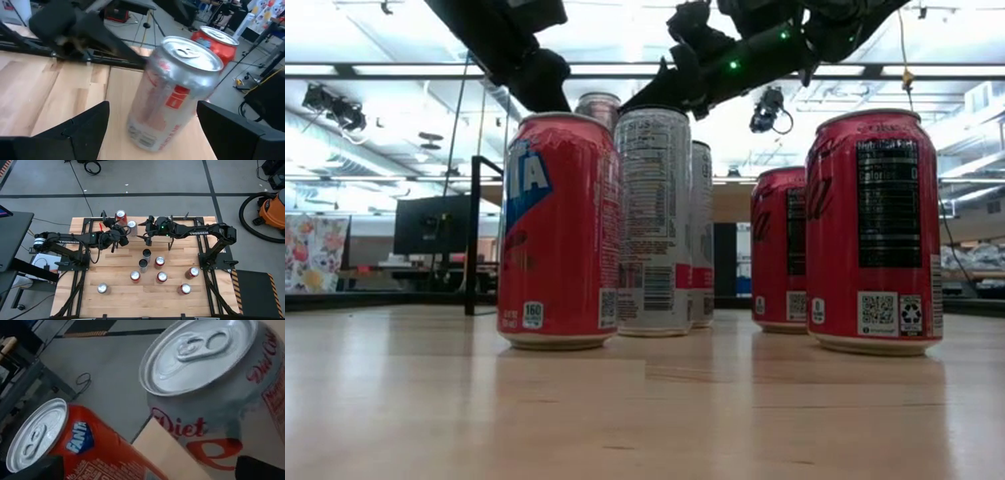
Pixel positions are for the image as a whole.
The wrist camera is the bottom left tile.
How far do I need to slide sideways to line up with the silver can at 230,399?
28 millimeters right
